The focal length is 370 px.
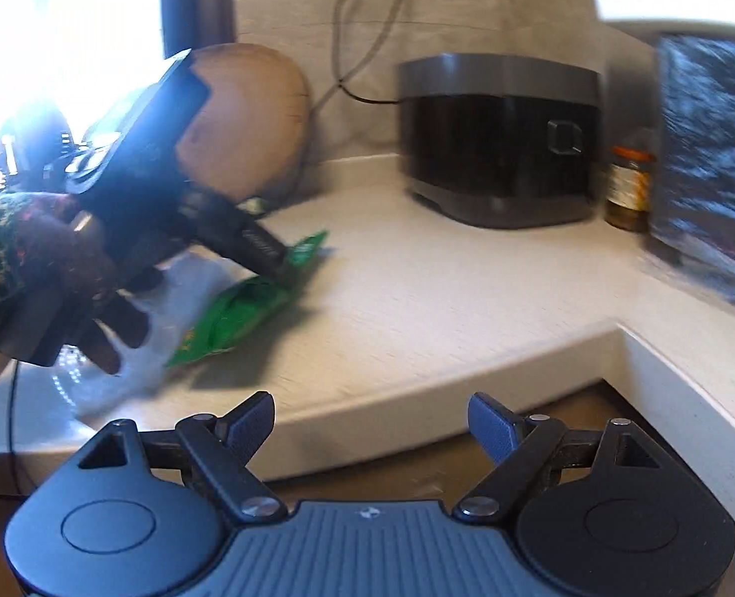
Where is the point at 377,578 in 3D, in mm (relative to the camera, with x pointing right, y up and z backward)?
(1, -37, -40)

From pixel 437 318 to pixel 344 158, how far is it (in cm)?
54.3

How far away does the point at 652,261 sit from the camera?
333 millimetres

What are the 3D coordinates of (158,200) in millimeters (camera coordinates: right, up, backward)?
(-122, 58, -191)

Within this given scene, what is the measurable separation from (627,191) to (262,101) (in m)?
0.56

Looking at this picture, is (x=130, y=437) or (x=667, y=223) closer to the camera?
(x=130, y=437)

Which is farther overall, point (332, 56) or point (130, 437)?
point (332, 56)

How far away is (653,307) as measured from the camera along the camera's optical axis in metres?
0.27

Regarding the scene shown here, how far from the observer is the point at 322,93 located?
0.65 metres

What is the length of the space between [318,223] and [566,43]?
1.844 ft

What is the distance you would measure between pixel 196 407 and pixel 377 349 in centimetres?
12.3

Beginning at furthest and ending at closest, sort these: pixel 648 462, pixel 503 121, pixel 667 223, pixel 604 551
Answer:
pixel 503 121 → pixel 667 223 → pixel 648 462 → pixel 604 551

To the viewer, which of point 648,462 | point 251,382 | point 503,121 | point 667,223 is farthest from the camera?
point 503,121

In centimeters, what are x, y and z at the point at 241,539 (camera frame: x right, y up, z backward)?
(-1.9, -3.7, -4.7)

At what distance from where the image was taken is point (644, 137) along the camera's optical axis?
17.42 inches

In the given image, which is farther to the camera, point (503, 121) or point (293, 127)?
point (293, 127)

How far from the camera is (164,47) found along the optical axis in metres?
0.59

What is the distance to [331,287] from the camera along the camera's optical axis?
0.33 m

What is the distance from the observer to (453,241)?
0.41 m

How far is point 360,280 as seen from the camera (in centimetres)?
33.7

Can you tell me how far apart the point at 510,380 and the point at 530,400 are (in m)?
0.04

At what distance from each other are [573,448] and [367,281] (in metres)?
0.27

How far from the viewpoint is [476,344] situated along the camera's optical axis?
24.5cm
